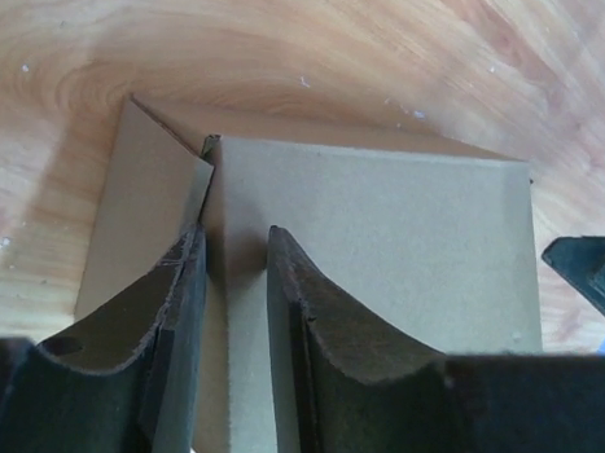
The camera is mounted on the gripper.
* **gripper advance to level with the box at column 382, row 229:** 1.7 centimeters.
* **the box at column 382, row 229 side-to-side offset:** Right: 4.7 centimeters.
